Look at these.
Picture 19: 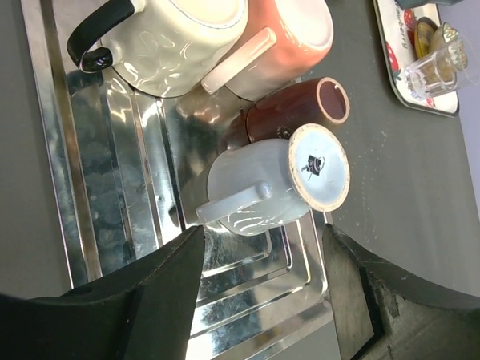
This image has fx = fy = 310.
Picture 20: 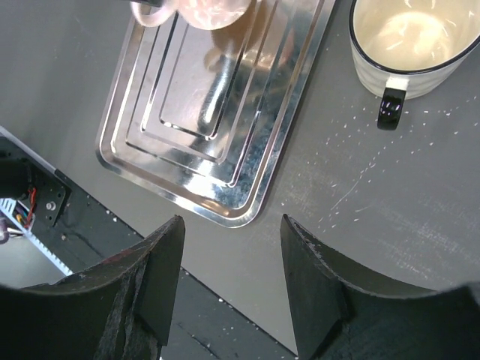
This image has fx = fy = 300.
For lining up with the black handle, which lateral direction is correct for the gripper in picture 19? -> left
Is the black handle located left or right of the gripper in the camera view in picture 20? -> right
